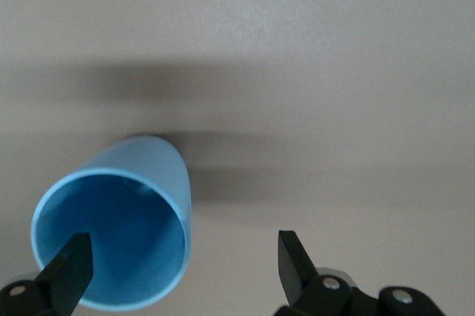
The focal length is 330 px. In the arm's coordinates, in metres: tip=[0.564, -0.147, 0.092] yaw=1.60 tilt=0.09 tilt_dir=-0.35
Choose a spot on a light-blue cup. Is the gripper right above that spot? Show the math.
Light-blue cup: at (128, 198)
Going straight down, the gripper lands at: (185, 238)
Offset right in the picture ≈ -0.055 m
Offset up in the picture ≈ -0.022 m (as if seen from straight overhead; perspective puts the point's pixel above the landing spot)
Picture right, in the arm's axes = (cos(yaw), sin(yaw)) = (cos(1.60), sin(1.60)) = (-0.029, 1.000)
Picture up, in the arm's axes = (-sin(yaw), cos(yaw)) = (-1.000, -0.029)
Move = offset right · picture right + offset up · picture up = -0.055 · (-0.029, 1.000) + (-0.022) · (-1.000, -0.029) = (0.024, -0.054) m
Target = tip + move = (0.564, -0.147) + (0.024, -0.054) = (0.588, -0.201) m
Length of the move = √(0.024² + (-0.054)²) = 0.059 m
Lined up (within 0.02 m)? 0.059 ≥ 0.02, so no
